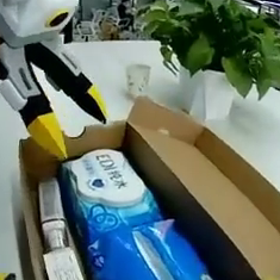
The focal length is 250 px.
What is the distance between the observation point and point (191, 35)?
506 mm

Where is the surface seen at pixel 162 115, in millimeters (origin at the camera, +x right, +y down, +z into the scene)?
(35, -39, 390)

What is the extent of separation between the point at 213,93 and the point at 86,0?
21.615 feet

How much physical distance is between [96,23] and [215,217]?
6.122 m

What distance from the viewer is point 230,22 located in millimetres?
457

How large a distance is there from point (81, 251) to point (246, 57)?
1.545 ft

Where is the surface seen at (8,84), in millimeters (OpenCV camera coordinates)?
(-121, -54, 208)

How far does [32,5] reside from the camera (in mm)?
195

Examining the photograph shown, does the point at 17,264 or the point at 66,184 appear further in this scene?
the point at 66,184

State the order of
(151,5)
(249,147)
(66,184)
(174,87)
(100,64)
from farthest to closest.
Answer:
(100,64) > (174,87) > (151,5) > (249,147) > (66,184)

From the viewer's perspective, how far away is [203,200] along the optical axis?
23.6 centimetres

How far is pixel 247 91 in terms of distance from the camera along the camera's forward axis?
514 mm

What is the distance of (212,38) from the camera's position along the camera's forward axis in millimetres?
478

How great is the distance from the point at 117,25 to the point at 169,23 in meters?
5.715

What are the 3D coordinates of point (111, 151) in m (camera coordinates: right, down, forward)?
(-0.039, 0.016, 0.342)

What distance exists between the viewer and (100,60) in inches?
42.00

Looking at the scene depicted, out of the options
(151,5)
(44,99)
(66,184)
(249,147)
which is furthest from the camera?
(151,5)

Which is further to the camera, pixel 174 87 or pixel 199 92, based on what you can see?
pixel 174 87

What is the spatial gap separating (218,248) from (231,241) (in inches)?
0.75

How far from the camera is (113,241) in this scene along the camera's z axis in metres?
0.221

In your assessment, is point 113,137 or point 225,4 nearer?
point 113,137

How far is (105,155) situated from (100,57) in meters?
0.895

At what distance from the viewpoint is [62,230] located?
0.259 metres
